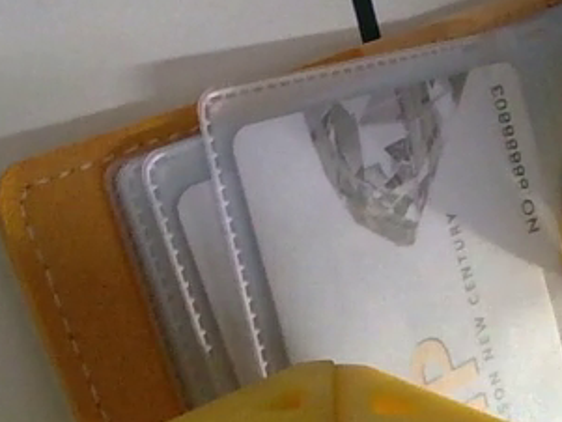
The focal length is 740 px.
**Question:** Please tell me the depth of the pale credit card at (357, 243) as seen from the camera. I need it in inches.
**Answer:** 4.1 in

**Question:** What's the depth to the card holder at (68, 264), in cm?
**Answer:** 9.1 cm

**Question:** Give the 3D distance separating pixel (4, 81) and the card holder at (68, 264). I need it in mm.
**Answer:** 24 mm

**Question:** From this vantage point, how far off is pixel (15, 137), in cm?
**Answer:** 9.3 cm

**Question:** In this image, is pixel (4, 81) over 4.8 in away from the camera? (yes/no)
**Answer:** No

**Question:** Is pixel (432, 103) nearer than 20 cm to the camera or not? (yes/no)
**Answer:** Yes

